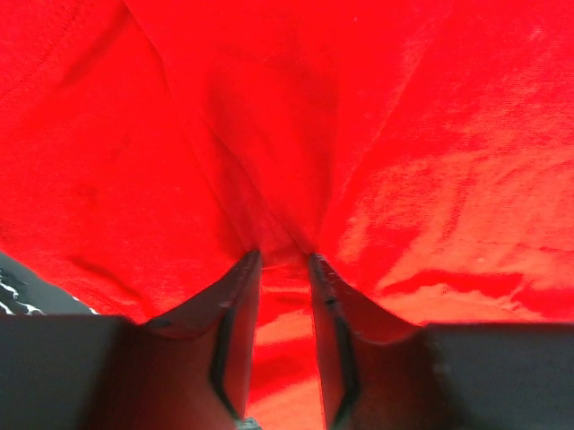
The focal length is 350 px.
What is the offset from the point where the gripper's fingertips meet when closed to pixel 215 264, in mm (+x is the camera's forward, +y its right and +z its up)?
(2, -29, -1)

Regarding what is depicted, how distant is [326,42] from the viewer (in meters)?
0.106

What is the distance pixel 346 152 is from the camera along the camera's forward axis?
0.410 feet

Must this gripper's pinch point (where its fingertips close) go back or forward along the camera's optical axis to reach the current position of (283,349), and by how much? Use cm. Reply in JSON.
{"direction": "forward", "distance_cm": 3.1}

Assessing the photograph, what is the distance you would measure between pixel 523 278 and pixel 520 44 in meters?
0.108

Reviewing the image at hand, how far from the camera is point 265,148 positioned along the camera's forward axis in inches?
4.85

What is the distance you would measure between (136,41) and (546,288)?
0.669 ft

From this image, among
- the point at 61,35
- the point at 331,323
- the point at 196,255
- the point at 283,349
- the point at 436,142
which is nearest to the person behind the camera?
the point at 331,323

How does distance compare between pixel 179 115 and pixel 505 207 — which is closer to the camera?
pixel 179 115

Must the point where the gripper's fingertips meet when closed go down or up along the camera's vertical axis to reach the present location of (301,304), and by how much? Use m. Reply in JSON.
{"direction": "down", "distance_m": 0.021}

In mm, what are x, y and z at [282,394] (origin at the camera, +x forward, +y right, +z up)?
(194, -3, -98)

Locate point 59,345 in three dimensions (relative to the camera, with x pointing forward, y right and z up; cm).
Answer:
(3.2, -2.1, -1.2)

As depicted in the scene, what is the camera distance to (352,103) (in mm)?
116

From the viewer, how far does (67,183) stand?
4.91 inches

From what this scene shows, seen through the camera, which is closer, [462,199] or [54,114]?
[54,114]

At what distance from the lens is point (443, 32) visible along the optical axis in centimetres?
10.7

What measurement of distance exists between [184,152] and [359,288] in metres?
0.097

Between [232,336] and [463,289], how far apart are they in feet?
0.425

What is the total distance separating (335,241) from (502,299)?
93 mm

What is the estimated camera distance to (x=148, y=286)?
15.5cm

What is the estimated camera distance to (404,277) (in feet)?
0.528

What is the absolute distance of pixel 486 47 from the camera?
0.110m

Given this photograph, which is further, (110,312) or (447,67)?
(110,312)

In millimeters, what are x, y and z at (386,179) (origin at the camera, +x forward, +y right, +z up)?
(134, 37, 15)

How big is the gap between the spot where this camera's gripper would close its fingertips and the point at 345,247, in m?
0.027

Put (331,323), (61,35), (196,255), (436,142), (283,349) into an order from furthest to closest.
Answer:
(283,349), (196,255), (436,142), (61,35), (331,323)
